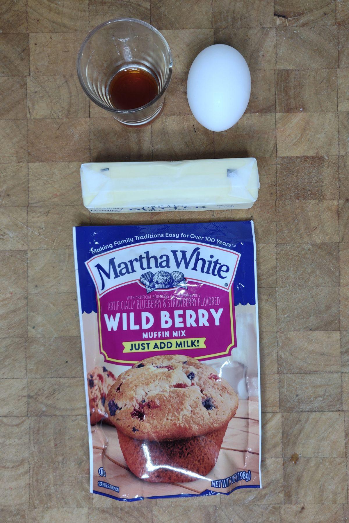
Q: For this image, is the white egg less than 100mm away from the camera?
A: no
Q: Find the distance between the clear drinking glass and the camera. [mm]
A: 278mm
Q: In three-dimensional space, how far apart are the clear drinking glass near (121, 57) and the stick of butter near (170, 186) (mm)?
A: 95mm
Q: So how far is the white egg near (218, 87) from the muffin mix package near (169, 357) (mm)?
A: 184mm
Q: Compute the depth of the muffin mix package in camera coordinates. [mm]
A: 292mm
